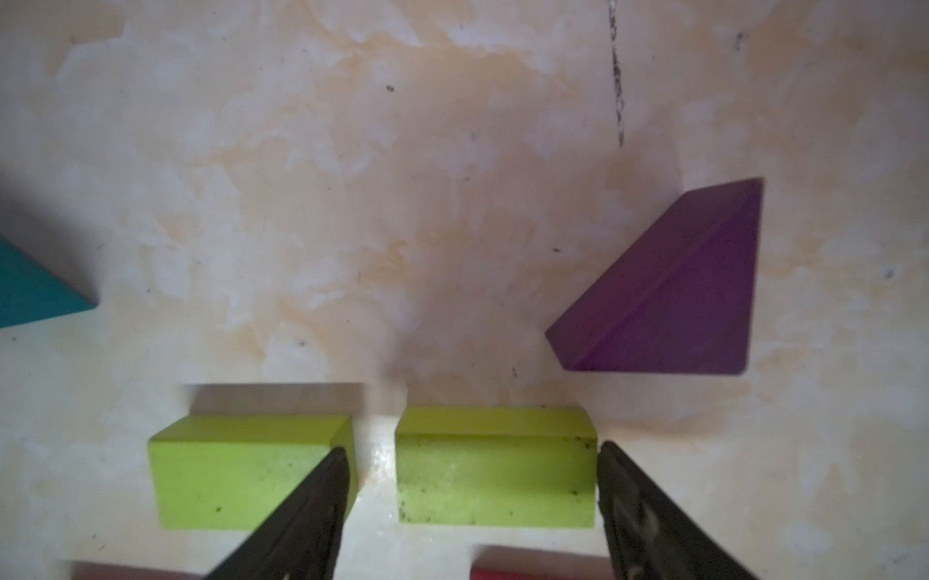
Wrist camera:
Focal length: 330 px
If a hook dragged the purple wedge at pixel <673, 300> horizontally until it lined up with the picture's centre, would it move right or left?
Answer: left
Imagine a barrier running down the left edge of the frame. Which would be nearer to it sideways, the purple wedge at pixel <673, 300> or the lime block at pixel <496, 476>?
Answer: the lime block
